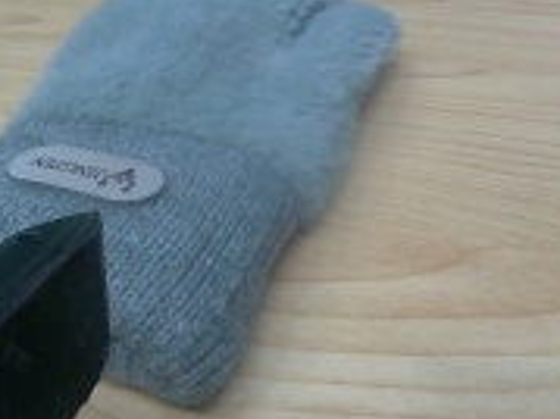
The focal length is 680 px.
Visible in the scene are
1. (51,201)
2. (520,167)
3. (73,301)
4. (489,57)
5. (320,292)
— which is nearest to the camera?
(73,301)

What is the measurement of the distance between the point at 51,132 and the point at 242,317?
7.1cm

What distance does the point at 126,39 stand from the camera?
214 mm

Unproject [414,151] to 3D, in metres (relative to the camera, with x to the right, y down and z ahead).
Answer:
(0.043, -0.018, 0.216)

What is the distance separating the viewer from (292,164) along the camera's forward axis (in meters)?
0.181

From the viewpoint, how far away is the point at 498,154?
214mm

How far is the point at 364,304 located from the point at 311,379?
2.6 cm

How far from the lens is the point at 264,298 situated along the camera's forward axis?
169 mm

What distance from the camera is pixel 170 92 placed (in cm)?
19.4

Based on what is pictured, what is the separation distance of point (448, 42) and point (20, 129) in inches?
6.76

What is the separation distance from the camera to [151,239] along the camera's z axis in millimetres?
144

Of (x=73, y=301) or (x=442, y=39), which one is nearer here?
(x=73, y=301)

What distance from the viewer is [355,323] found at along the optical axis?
162mm

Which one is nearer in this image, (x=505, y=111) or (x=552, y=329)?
(x=552, y=329)

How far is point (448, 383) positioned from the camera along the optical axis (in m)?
0.149

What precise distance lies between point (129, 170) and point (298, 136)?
0.053 metres

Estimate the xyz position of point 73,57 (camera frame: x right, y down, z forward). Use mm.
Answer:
(-63, -47, 213)

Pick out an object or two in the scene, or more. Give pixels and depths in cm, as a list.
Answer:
- labelled mitten [167,142]: 17.0 cm
